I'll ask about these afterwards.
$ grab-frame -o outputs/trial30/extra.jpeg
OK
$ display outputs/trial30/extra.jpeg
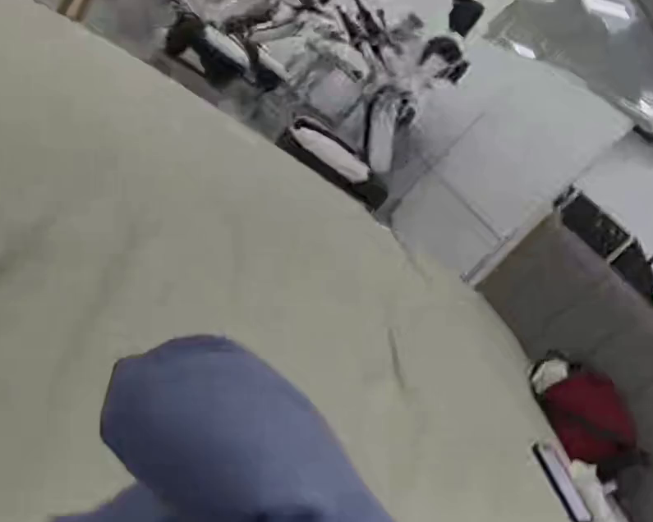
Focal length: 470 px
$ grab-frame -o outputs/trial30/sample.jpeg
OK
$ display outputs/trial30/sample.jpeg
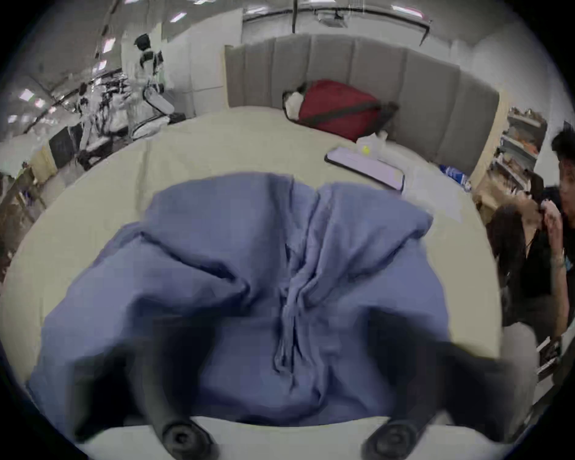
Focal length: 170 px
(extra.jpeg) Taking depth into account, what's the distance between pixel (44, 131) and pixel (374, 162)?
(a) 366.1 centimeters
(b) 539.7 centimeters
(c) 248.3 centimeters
c
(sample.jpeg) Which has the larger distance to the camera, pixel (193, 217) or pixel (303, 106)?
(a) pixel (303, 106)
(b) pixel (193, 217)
a
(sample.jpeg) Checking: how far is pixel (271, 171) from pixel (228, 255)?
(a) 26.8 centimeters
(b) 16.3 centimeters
b
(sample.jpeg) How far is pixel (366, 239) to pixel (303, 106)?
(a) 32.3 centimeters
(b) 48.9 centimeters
b
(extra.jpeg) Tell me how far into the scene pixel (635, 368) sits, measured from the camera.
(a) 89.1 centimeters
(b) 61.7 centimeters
a
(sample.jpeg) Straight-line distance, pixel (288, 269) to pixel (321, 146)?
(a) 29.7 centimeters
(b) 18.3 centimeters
a
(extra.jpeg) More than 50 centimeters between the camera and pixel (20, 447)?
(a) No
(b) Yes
a
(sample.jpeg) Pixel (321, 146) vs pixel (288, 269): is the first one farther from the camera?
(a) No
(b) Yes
b
